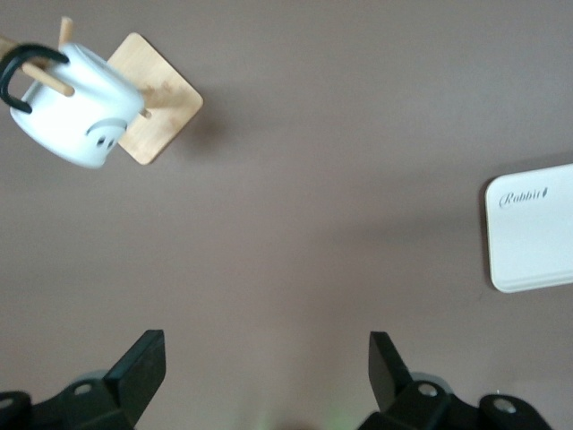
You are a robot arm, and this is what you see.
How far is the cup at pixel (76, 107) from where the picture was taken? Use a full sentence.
The cup at pixel (76, 107) sits 30.9 centimeters from the camera.
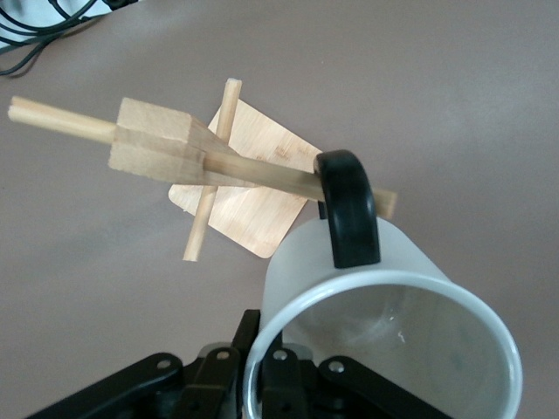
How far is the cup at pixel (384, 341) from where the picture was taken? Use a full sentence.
The cup at pixel (384, 341) sits 18.9 centimeters from the camera.
